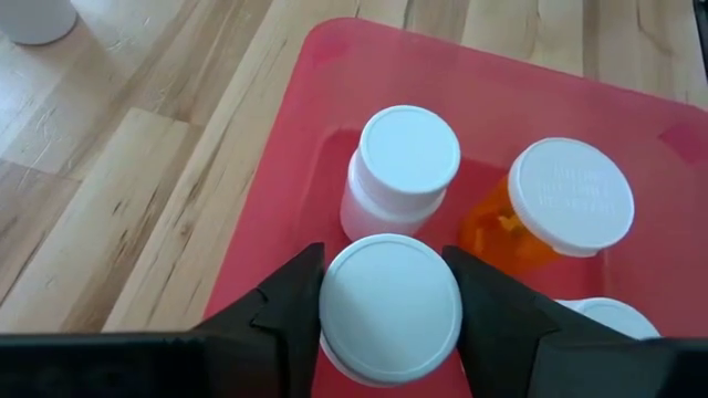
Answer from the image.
Were the photo reflected across its horizontal midline, where would the red basket at (x=653, y=144) end up, left or right?
Answer: Right.
If the red basket at (x=653, y=144) were slid sideways to the farther side edge of the photo, which edge would it reach, left or right?
Answer: Left.
